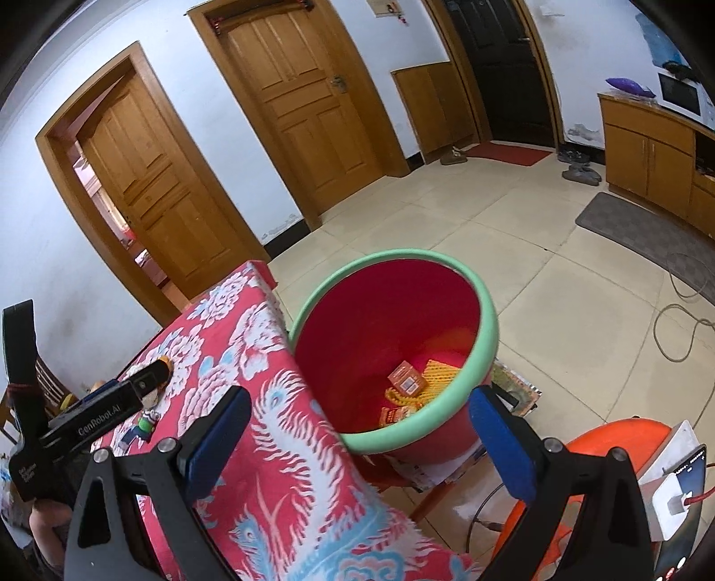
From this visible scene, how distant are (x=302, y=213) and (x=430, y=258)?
1.728 metres

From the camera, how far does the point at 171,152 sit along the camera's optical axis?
4.392 feet

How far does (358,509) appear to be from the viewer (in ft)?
0.464

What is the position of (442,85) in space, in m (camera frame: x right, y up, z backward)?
(0.729, 1.968, -1.709)

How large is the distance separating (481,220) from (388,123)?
1.196 m

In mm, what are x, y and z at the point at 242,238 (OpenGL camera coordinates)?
(-803, 498, -1744)

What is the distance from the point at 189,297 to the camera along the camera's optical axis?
2.096 m

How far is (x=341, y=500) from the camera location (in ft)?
0.487

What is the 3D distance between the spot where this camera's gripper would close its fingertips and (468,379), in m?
0.100

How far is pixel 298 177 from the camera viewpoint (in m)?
1.888

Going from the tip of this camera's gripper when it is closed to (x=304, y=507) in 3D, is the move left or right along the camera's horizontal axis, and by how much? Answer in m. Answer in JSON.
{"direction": "left", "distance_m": 0.039}

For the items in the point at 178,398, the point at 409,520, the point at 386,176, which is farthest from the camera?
the point at 386,176

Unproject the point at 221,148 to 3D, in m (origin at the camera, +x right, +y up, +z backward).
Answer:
(-0.863, 1.023, -1.349)

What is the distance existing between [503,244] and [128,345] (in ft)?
8.263

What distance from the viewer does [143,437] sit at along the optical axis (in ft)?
0.839

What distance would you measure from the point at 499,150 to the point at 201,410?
8.495 feet

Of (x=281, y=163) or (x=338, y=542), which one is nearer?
(x=338, y=542)

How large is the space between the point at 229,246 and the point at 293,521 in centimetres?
209.1

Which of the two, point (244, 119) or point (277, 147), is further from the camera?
point (277, 147)

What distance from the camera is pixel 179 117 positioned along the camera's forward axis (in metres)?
1.099

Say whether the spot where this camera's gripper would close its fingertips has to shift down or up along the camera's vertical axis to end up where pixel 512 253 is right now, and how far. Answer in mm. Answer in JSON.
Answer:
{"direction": "up", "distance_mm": 273}

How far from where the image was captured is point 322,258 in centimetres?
159.4

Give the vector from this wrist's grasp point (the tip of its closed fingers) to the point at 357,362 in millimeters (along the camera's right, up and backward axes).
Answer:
(-2, -47, -307)

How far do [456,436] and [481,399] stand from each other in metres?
0.226

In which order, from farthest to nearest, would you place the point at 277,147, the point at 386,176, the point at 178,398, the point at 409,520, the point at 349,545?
the point at 386,176 > the point at 277,147 > the point at 178,398 > the point at 409,520 > the point at 349,545

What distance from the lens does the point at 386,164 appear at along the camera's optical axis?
6.922 ft
